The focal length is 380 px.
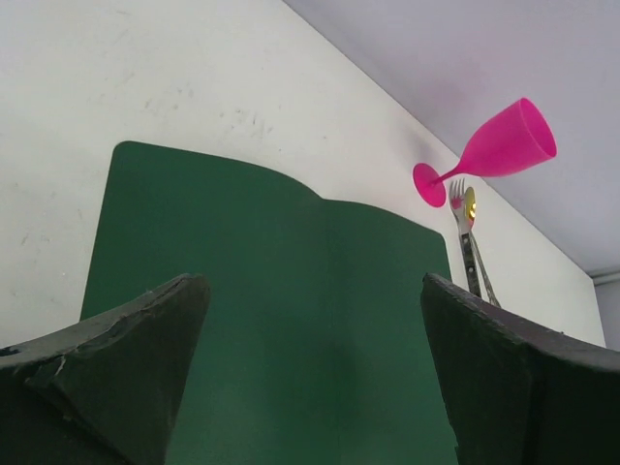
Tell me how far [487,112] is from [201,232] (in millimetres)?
511

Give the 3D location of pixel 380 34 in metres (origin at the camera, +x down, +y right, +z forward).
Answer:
(-0.294, 0.102, 0.548)

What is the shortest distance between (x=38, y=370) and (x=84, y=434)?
0.021m

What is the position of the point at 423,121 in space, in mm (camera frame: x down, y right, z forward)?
(-193, 190, 635)

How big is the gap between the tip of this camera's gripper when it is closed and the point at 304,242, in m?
0.244

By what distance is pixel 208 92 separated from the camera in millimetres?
387

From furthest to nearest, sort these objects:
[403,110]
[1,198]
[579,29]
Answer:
[403,110] → [579,29] → [1,198]

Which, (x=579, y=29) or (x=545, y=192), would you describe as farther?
(x=545, y=192)

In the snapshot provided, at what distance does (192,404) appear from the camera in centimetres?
27.8

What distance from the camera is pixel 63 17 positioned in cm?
32.3

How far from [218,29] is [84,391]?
44.6 cm

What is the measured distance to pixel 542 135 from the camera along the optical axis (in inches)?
18.85

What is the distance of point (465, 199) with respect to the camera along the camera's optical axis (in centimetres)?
58.6

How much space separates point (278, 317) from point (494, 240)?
1.491 ft

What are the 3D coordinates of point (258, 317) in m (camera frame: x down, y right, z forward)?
(0.071, -0.046, 0.334)

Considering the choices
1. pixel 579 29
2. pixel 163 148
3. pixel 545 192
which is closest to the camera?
pixel 163 148

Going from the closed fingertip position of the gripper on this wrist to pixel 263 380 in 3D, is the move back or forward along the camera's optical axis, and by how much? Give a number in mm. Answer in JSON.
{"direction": "forward", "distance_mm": 167}

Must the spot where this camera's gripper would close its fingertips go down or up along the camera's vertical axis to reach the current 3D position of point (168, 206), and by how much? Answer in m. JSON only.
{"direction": "up", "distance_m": 0.043}

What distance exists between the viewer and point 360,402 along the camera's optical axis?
0.365 metres

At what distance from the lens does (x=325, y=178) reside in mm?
446

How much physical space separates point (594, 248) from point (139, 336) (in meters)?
0.955

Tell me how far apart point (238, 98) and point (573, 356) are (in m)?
0.400

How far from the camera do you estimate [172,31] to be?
1.271ft

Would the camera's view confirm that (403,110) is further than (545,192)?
No

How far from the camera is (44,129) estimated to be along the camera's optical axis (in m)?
0.283

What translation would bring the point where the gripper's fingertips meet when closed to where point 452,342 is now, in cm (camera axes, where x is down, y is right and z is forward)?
(1.4, 4.3, -3.5)
